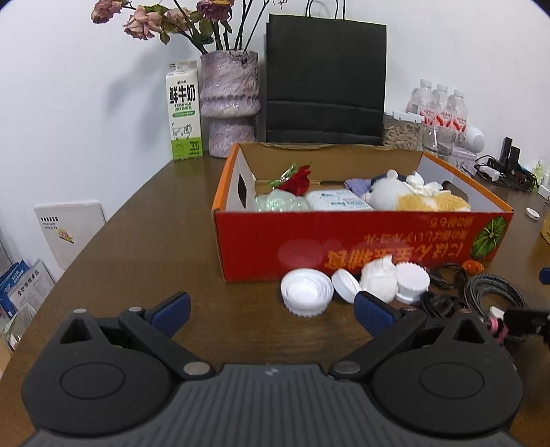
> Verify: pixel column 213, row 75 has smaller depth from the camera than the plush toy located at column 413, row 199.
no
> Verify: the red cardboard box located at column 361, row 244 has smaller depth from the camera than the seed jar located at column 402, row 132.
yes
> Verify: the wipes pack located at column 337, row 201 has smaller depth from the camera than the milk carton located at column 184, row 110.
yes
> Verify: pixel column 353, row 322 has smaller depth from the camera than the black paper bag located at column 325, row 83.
yes
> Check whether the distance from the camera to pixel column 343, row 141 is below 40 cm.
no
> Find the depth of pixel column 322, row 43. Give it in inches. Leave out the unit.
16.6
